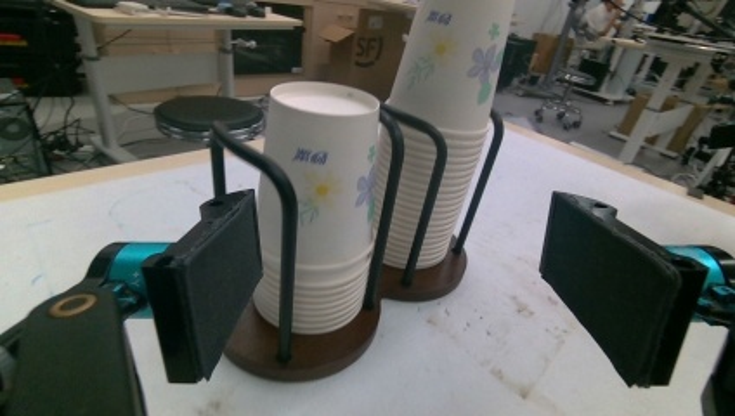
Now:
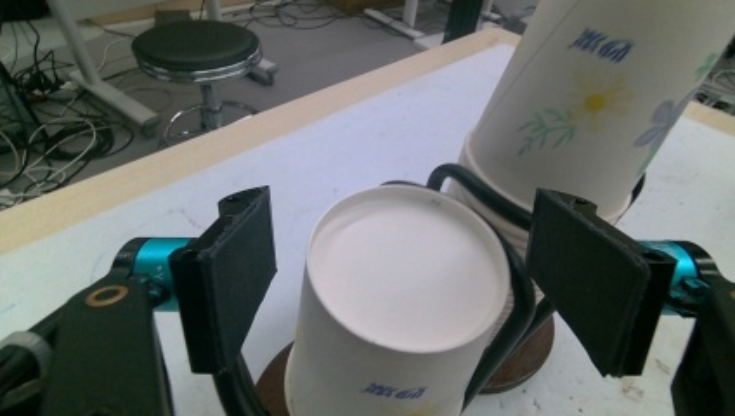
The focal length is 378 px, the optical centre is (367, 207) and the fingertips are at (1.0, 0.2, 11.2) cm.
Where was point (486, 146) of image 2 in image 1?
[396, 91]
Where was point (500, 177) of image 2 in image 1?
[401, 107]
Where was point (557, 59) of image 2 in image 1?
[421, 29]
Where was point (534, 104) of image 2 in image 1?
[413, 56]
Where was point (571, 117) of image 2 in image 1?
[430, 59]
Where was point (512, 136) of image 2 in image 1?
[405, 78]
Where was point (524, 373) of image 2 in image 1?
[438, 289]
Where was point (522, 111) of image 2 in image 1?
[409, 63]
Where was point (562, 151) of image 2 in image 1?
[429, 82]
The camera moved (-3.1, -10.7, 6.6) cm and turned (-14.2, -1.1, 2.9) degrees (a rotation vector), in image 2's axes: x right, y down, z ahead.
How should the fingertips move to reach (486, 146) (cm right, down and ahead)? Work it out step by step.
Same point in image 1: (396, 91)
Lens distortion: small
Corrected for the turn = (396, 91) rotated by (14.2, 1.1, -2.9) degrees = (398, -25)
Shift in y = -25 - 146 = -171 px
Pixels from centre = -25 - 207 = -232 px
Depth = (focal length * move down - pixels from centre * move ahead) / shift = (378 * (-10.7) - (-232) * 6.6) / (-171) = (-4044.6 - (-1531.2)) / (-171) = -2513.4 / (-171) = 14.7 cm
Right of the camera = (x - centre x) * depth / focal length = (486 - 367) * 14.7 / 378 = 4.6 cm
Down from the camera = (y - centre y) * depth / focal length = (146 - 207) * 14.7 / 378 = -2.4 cm
Offset = (right, down, depth) - fingertips = (4.6, -2.4, 14.7) - (1.0, 0.2, 11.2) = (3.6, -2.6, 3.5) cm
Between the fingers? no
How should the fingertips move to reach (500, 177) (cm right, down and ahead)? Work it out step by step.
Same point in image 1: (401, 107)
Lens distortion: small
Corrected for the turn = (401, 107) rotated by (14.2, 1.1, -2.9) degrees = (404, -5)
Shift in y = -5 - 177 = -182 px
Pixels from centre = -5 - 207 = -212 px
Depth = (focal length * move down - pixels from centre * move ahead) / shift = (378 * (-10.7) - (-212) * 6.6) / (-182) = (-4044.6 - (-1399.2)) / (-182) = -2645.4 / (-182) = 14.5 cm
Right of the camera = (x - centre x) * depth / focal length = (500 - 367) * 14.5 / 378 = 5.1 cm
Down from the camera = (y - centre y) * depth / focal length = (177 - 207) * 14.5 / 378 = -1.2 cm
Offset = (right, down, depth) - fingertips = (5.1, -1.2, 14.5) - (1.0, 0.2, 11.2) = (4.1, -1.4, 3.3) cm
Between the fingers? no
